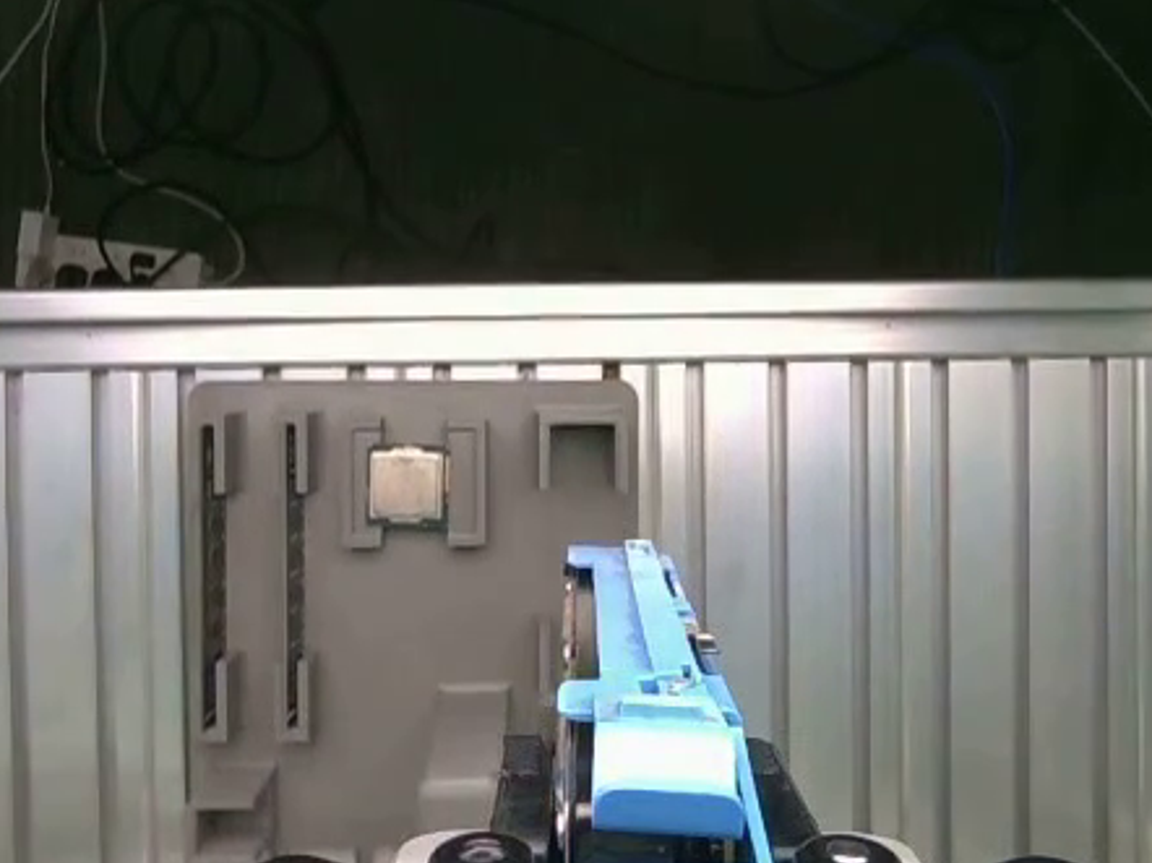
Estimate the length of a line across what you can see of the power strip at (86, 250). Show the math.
Real span: about 18.4 cm
Opposite edges: (16, 250), (173, 250)
Apparent span = 173 - 16 = 157 px
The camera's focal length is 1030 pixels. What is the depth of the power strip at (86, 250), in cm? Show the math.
Distance = focal length * real span / apparent span = 1030 * 18.4 / 157 = 120.7 cm
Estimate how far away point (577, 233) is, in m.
1.318
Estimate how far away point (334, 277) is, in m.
1.307
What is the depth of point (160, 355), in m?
0.477
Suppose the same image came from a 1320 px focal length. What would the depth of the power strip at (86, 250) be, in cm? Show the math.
Distance = focal length * real span / apparent span = 1320 * 18.4 / 157 = 154.7 cm
